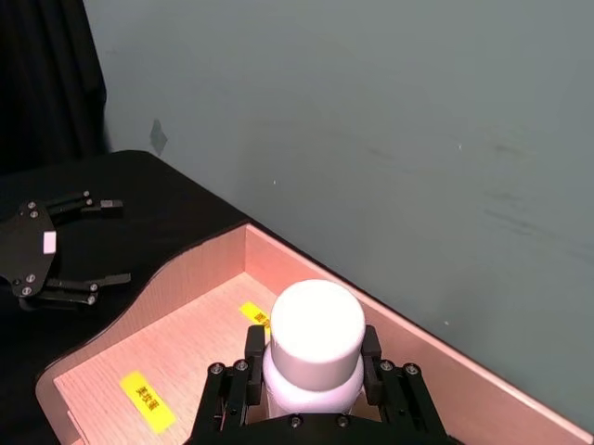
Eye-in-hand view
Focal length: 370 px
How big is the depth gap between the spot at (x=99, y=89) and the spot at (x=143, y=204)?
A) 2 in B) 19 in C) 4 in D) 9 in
D
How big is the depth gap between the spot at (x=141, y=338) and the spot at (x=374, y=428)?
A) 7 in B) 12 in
A
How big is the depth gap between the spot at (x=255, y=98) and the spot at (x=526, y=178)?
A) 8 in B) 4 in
A
